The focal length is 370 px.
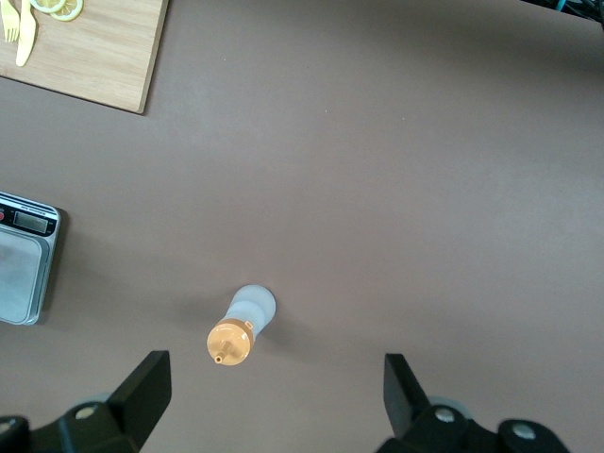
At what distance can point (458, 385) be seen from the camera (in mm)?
588

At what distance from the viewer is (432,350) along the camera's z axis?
0.585m

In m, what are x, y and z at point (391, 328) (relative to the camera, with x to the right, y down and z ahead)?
(0.139, 0.162, 0.585)

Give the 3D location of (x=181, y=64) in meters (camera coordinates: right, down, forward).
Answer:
(-0.191, -0.254, 0.565)

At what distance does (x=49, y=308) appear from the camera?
24.23 inches

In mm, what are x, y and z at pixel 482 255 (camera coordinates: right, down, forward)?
(278, 42, 566)

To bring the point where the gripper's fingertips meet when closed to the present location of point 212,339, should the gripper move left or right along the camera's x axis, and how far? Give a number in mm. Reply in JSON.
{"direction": "left", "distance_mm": 99}

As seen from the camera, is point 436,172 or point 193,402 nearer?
point 436,172

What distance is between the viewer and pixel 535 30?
0.531 m

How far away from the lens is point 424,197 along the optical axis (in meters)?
0.563

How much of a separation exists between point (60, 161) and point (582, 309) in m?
0.865

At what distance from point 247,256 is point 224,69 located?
0.294m

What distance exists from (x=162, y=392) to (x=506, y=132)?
0.580 meters

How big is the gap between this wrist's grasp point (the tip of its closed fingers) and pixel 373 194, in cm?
43.4

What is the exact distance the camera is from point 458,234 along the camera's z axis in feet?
1.854

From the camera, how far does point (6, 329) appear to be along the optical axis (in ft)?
2.045

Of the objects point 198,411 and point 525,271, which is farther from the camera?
point 198,411

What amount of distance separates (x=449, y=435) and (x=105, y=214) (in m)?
0.622

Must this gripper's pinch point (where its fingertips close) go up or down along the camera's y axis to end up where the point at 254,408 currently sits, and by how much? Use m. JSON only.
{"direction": "down", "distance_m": 0.244}

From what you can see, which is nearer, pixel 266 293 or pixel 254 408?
pixel 266 293

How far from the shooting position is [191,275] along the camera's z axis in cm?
59.6

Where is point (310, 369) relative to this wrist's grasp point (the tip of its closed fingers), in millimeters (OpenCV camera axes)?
(22, 173, 436)

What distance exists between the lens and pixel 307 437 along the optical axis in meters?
0.612

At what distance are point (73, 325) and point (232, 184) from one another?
0.367 metres

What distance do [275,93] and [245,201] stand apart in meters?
0.172
